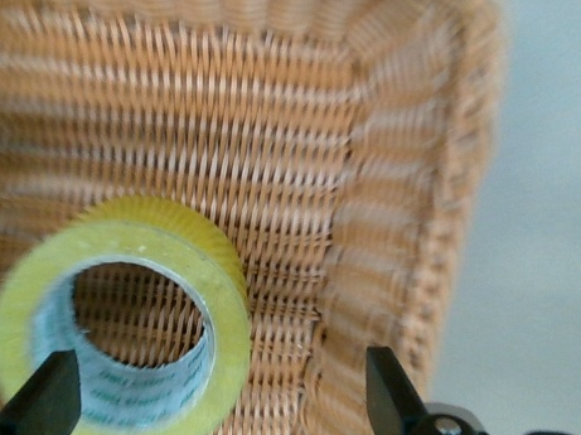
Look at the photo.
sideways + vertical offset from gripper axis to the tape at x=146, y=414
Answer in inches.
left 1.4, down 1.8
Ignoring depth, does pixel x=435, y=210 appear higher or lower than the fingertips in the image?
higher
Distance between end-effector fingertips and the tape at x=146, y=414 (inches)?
2.7
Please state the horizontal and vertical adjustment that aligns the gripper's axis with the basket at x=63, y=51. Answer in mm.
left 78, up 112
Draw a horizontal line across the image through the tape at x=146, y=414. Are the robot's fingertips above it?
yes
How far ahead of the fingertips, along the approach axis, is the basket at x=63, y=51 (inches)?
3.1
